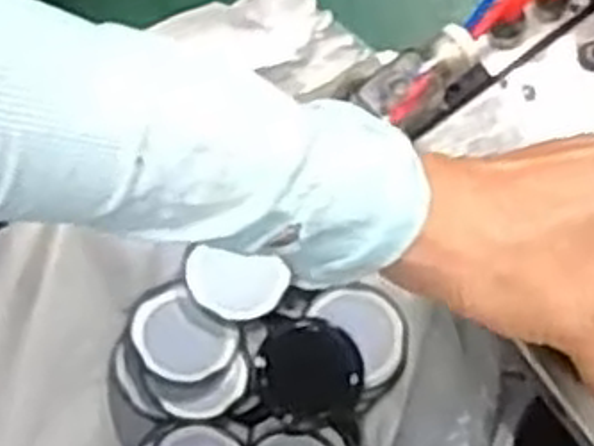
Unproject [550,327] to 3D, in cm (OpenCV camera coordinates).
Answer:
(7.5, 3.1, 34.5)

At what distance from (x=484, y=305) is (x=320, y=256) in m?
0.051

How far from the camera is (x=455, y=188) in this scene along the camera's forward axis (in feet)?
1.124

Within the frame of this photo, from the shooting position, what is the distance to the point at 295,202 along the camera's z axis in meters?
0.319

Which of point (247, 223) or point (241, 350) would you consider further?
point (241, 350)

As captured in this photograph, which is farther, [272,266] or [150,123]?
[272,266]

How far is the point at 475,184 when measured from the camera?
34.4 centimetres

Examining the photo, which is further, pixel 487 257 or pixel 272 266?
pixel 272 266

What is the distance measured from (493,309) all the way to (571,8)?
170mm

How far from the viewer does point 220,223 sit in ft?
1.051

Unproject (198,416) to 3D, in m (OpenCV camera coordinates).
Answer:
(-0.057, 0.112, 0.664)

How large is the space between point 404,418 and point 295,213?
383 millimetres

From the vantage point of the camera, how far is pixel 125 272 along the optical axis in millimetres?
658

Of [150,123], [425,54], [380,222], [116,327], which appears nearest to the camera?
[150,123]

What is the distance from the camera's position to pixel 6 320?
612 millimetres

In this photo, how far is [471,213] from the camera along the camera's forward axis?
340 millimetres

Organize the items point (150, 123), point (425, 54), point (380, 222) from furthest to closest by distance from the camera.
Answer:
point (425, 54), point (380, 222), point (150, 123)

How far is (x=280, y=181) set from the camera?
0.315 meters

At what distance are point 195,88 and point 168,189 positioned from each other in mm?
28

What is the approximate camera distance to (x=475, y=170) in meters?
0.350

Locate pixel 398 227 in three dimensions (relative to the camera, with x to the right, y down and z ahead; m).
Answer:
(0.029, 0.001, 0.332)

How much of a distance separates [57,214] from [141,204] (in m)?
0.023

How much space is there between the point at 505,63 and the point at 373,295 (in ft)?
0.827
